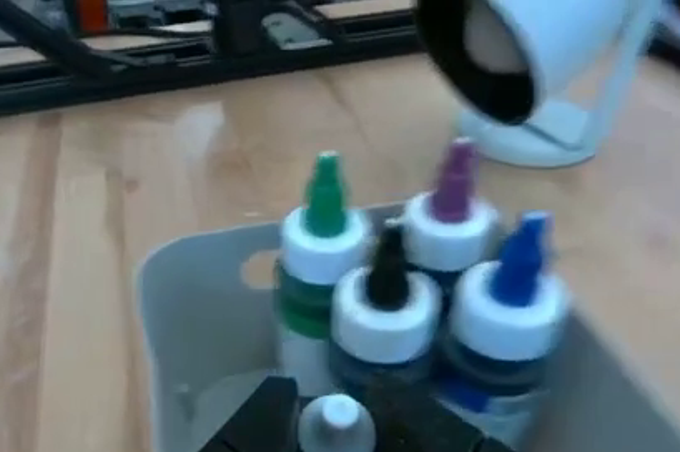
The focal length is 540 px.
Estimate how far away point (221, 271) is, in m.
0.20
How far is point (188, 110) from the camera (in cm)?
46.0
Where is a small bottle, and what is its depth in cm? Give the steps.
Location: (514, 298)
Opposite edges: (452, 308), (558, 338)
Size in pixels = sqrt((558 - 452)^2 + (338 - 308)^2) = 110 px
True size: about 2.9 cm
Distance from the camera = focal length * true size / size in pixels = 540 * 2.9 / 110 = 14.2 cm
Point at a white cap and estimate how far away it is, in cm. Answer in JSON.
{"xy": [511, 334], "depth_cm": 14.0}
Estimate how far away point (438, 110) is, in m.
0.44
